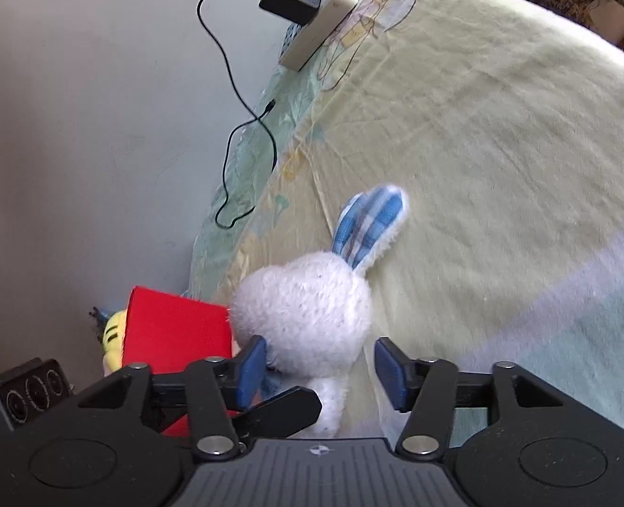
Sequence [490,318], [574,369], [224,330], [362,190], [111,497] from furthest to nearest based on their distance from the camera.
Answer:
[224,330]
[362,190]
[490,318]
[574,369]
[111,497]

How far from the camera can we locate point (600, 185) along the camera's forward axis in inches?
3.54

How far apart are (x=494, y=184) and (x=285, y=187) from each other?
0.833 ft

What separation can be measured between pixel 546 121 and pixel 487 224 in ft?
0.174

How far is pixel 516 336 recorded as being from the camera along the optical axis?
0.361 feet

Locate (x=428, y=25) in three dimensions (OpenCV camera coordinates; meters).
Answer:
(0.082, -0.164, 0.202)

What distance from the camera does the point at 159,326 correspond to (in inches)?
14.49

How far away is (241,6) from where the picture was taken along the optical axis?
1.610 ft

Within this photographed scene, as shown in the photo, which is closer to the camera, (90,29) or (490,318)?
(490,318)

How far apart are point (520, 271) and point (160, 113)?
0.698 meters

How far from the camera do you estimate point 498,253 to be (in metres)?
0.127

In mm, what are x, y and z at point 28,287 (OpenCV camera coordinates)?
(-998, 116, 930)

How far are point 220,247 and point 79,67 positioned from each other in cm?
47.2

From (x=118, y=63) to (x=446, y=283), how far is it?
680mm

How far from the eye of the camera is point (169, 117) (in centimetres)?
63.2

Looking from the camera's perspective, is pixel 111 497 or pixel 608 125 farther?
pixel 608 125

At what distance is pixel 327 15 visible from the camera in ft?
1.142

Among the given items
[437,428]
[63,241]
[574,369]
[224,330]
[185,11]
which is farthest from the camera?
[63,241]

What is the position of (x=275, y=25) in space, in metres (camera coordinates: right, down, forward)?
(-0.067, -0.406, 0.526)

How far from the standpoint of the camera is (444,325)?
0.143m

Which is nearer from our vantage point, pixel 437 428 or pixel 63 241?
pixel 437 428

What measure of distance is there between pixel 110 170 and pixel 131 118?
14.6 centimetres

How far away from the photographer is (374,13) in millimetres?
286
